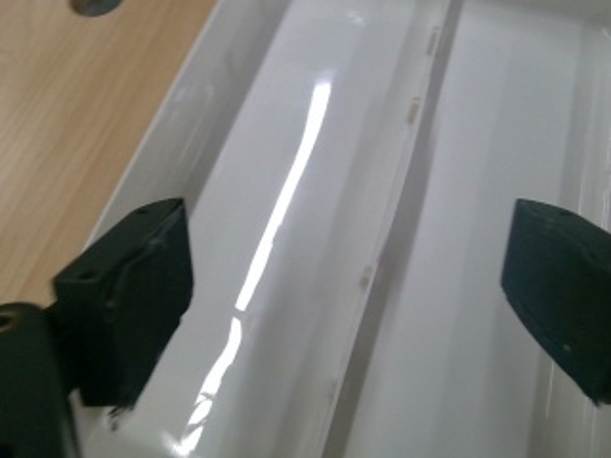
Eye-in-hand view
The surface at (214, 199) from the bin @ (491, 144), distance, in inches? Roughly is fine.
8in
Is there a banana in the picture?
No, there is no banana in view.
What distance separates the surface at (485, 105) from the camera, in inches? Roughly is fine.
11in
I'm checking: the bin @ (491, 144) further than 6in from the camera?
Yes
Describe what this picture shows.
Two dark gripper fingers are held over glossy white, tray-like compartments on a surface that looks like wood.
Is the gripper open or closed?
It is open.
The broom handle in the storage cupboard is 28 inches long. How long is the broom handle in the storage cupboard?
The broom handle is 28 inches long.
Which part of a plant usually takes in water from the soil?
The roots
